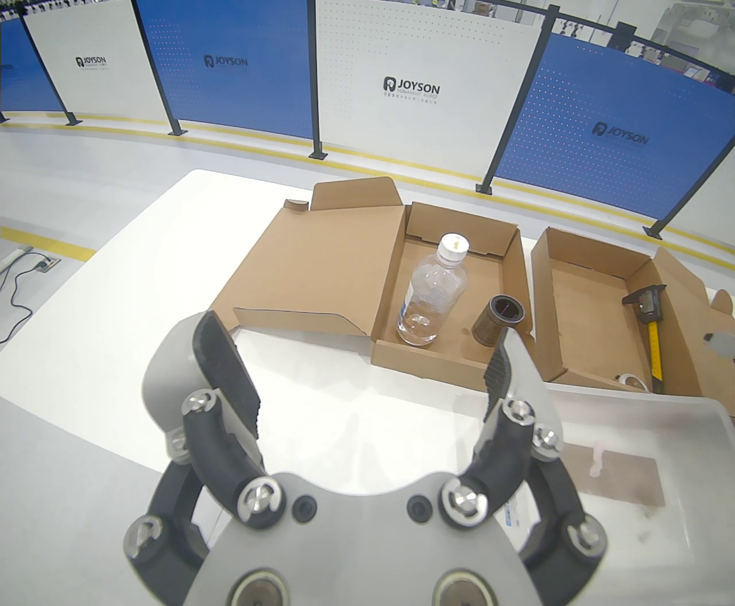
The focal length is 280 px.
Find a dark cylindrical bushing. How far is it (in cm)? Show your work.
Pixel: (503, 310)
Edge pixels: (476, 340), (516, 300)
Size in pixels = sqrt((516 - 476)**2 + (340 - 300)**2) = 57 px
Physical size ~ 8.2 cm
Distance = focal length * physical size / size in pixels = 280 * 8.2 / 57 = 40.3 cm
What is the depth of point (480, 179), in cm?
221.2
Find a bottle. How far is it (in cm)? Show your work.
Pixel: (437, 284)
Edge pixels: (412, 275), (456, 302)
Size in pixels = sqrt((456 - 412)**2 + (302 - 275)**2) = 52 px
Physical size ~ 6.2 cm
Distance = focal length * physical size / size in pixels = 280 * 6.2 / 52 = 33.4 cm
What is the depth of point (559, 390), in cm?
29.7
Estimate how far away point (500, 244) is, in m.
0.52
